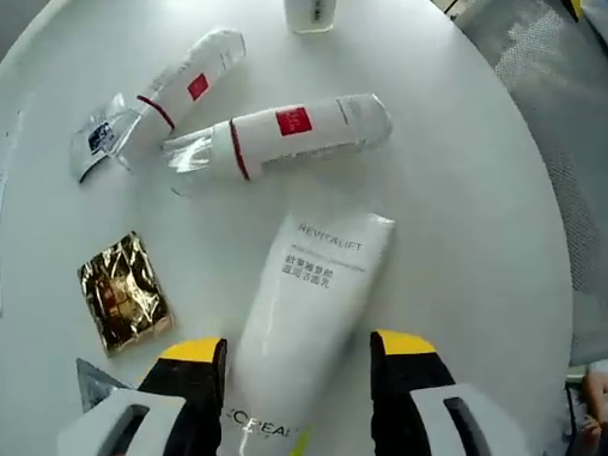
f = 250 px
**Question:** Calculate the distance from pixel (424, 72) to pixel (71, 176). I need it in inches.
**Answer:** Just about 11.9 in.

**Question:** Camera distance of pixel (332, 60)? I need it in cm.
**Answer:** Estimated at 16.2 cm.

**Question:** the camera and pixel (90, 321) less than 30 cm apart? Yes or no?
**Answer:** Yes.

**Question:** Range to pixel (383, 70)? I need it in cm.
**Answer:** Close to 16.3 cm.

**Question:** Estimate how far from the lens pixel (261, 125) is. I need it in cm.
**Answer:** Depth: 11.4 cm.

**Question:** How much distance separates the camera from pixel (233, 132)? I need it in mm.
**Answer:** Roughly 114 mm.

